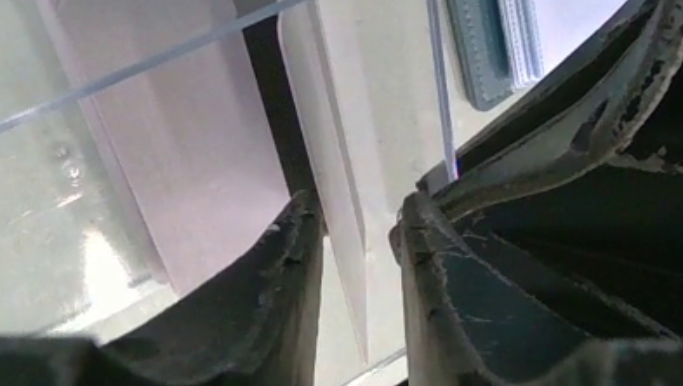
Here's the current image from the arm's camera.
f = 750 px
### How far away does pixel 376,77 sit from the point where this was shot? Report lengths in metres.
0.213 m

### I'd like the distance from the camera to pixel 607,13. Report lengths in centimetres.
23.2 cm

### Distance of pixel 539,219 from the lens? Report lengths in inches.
5.3 in

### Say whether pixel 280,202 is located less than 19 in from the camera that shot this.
Yes

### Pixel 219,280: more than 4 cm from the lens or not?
Yes

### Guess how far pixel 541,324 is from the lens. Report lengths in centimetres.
8.4 cm

